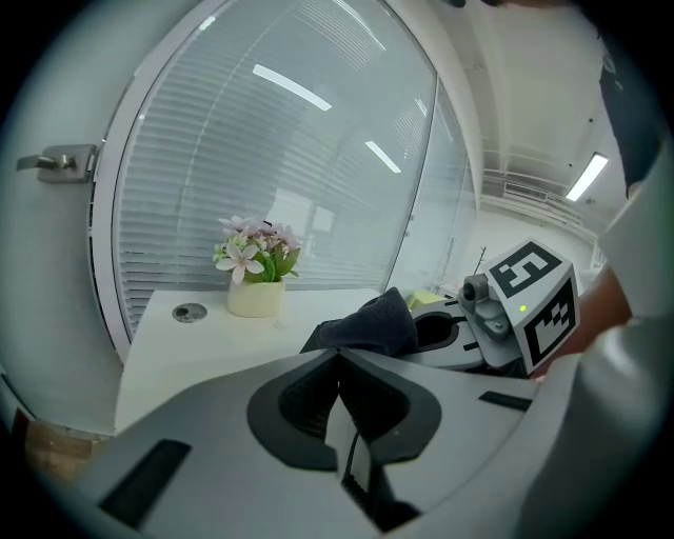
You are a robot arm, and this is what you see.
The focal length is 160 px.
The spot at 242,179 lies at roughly 0.32 m from the camera.
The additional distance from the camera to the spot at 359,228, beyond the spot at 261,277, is 0.31 m.
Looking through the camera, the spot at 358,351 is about 0.10 m away.
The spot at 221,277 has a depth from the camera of 0.36 m.
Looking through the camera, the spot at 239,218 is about 0.26 m away.
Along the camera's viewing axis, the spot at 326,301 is 0.49 m out.
